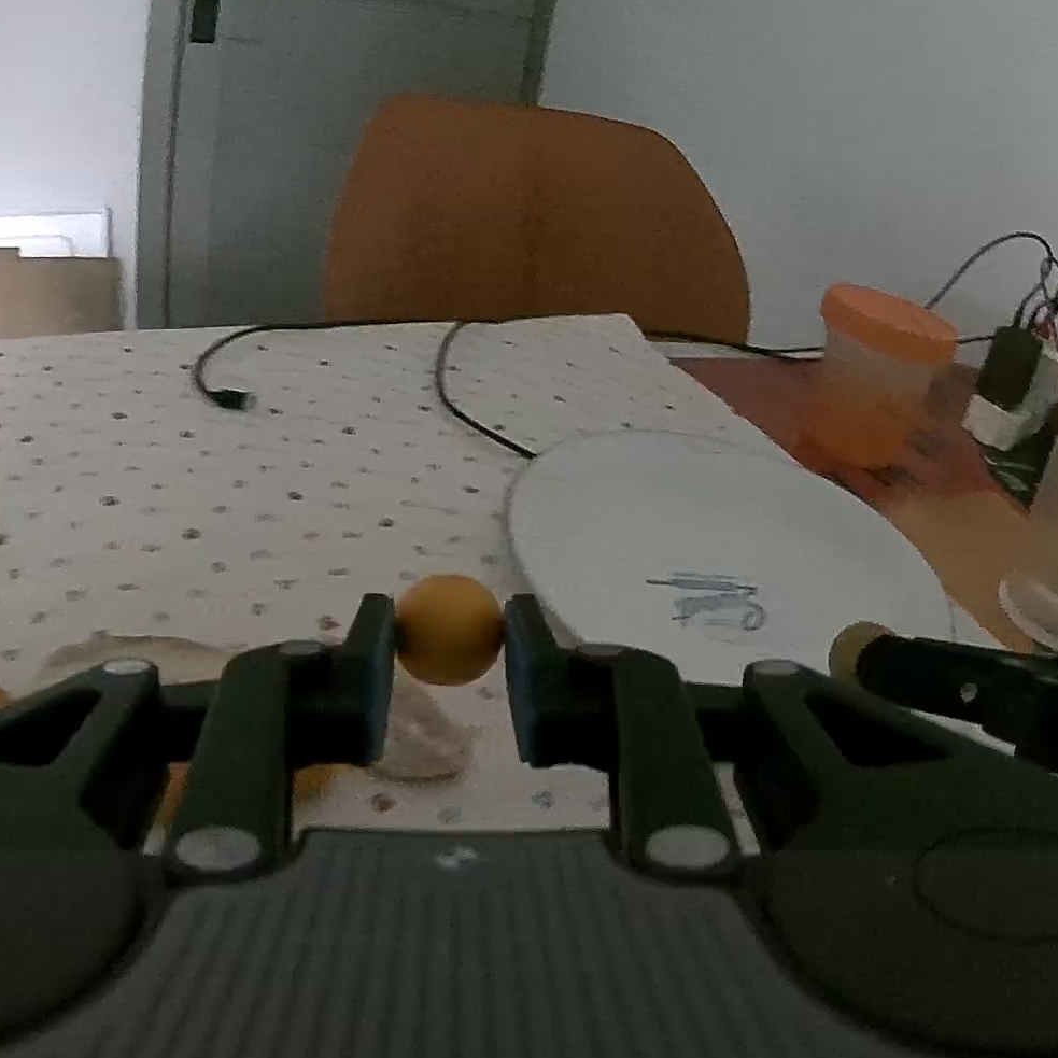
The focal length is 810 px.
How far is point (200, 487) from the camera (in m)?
0.364
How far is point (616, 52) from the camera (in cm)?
144.1
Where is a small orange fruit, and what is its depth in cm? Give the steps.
Pixel: (450, 645)
Opposite edges: (447, 573), (452, 685)
Apparent span = √((452 - 447)² + (685 - 573)²) = 112 px
Actual span ≈ 2.0 cm
Depth = focal length · actual span / apparent span = 810 · 2.0 / 112 = 14.5 cm
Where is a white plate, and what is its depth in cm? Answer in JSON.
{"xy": [765, 556], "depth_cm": 36.8}
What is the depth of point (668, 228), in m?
0.828
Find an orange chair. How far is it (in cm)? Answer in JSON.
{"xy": [534, 223], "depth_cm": 81.3}
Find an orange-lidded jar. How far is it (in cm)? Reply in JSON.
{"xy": [884, 379], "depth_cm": 46.8}
